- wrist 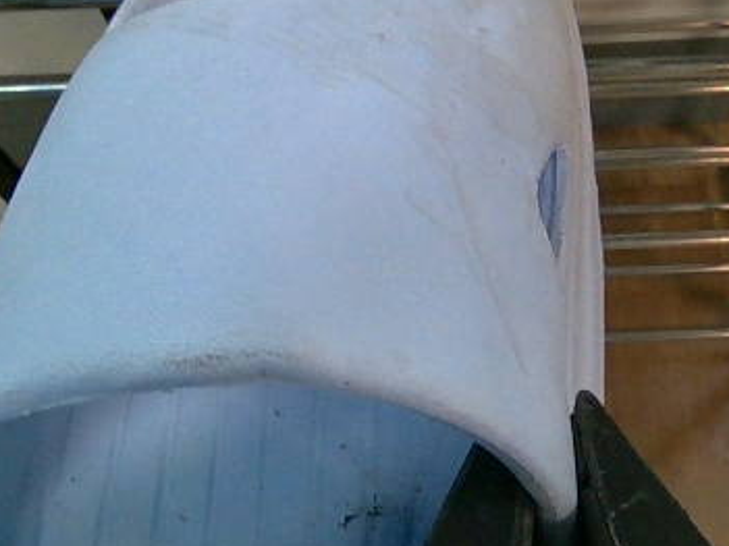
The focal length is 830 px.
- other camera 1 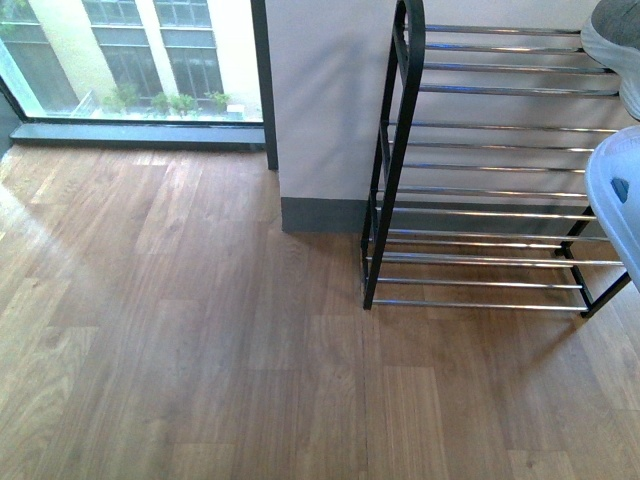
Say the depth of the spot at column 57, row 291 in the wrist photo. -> ~0.080 metres
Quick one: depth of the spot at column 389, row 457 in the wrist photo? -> ~0.142 metres
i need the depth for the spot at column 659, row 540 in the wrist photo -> ~0.069 metres
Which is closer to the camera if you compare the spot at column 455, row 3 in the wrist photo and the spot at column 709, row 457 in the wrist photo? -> The spot at column 455, row 3 in the wrist photo
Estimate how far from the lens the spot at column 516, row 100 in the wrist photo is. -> ~0.104 metres
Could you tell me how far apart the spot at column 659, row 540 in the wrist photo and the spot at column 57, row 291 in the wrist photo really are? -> ~0.058 metres
